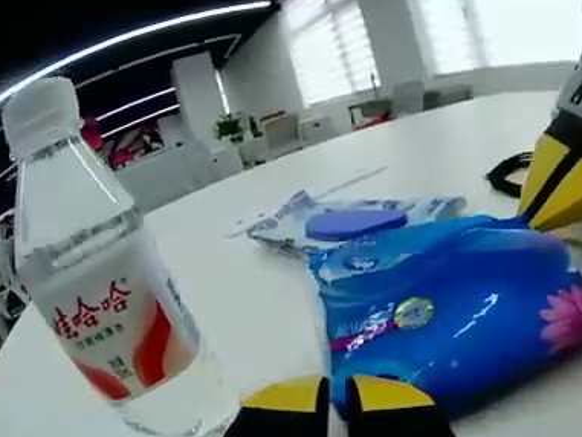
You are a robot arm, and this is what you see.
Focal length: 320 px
Prompt: Estimate the distance from the camera to pixel [425, 248].
Response: 140 mm.

Prompt: Give me the depth of pixel [184, 95].
Response: 5604 mm.

Prompt: Is the distance from the camera to pixel [284, 32] smaller than the distance from the camera to pixel [581, 113]? Return a boolean.
Response: False

Prompt: How far away does pixel [442, 5] sit from the point where this was shot?
Response: 2146 mm.

Prompt: Quick check: how far is pixel [171, 168] from pixel [581, 113]?
Response: 1250 mm.

